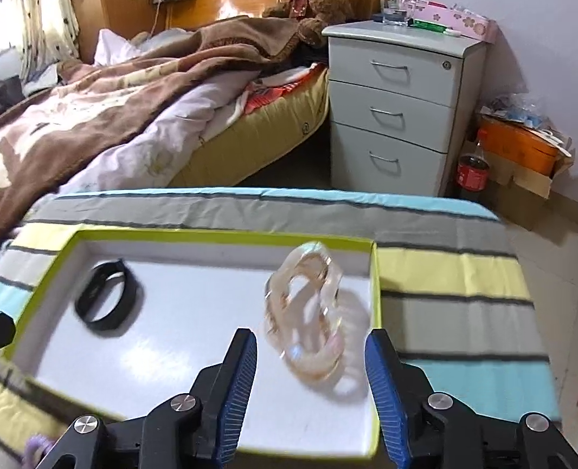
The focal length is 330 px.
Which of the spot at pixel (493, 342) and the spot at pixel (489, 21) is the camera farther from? Farther: the spot at pixel (489, 21)
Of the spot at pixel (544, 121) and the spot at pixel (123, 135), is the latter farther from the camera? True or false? false
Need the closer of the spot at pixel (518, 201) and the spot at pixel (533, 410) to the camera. Going with the spot at pixel (533, 410).
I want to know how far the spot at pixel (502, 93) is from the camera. Maybe 37.8 inches.
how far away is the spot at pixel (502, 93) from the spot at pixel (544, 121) Around 7.3 inches, point to point.
